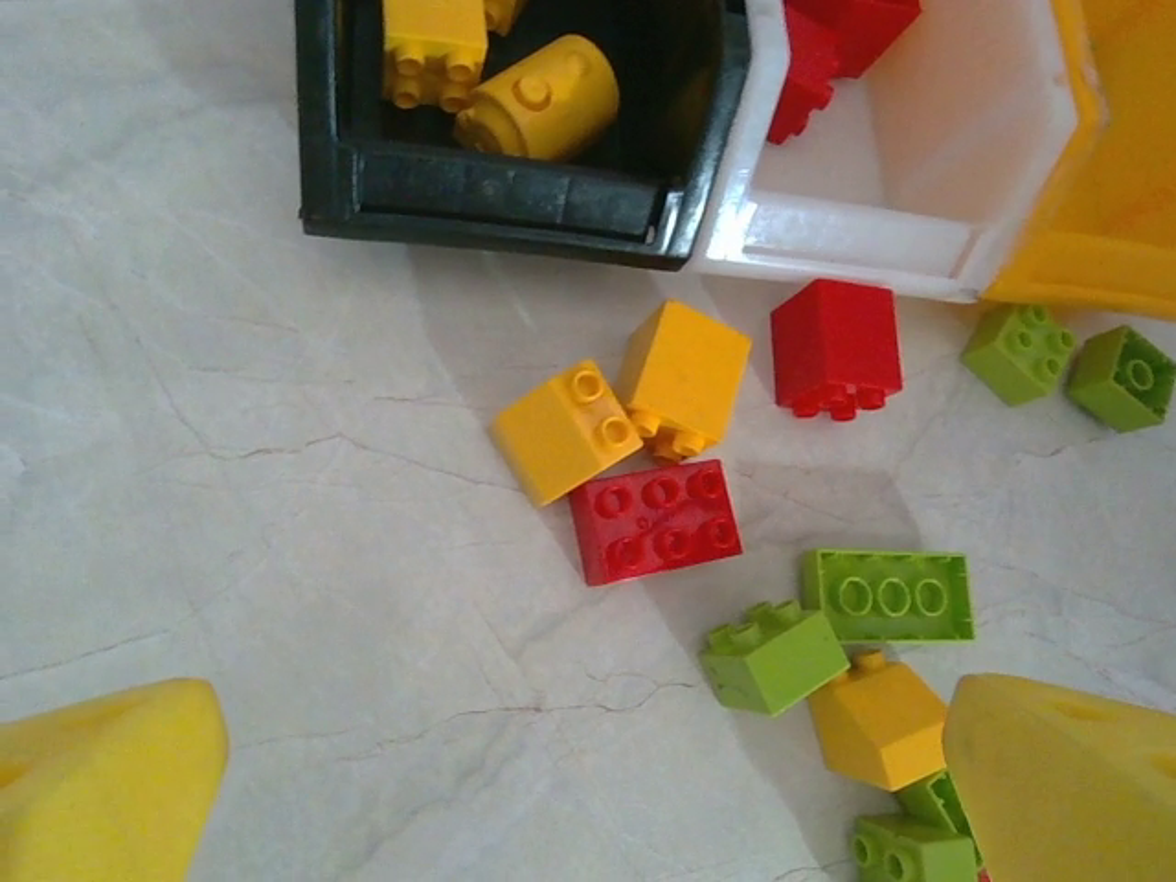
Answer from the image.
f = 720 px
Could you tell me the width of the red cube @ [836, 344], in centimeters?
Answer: roughly 4.4 centimeters
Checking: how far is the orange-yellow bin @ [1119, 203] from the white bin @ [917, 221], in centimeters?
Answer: roughly 15.8 centimeters
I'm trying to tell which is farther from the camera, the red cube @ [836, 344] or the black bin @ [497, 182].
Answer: the red cube
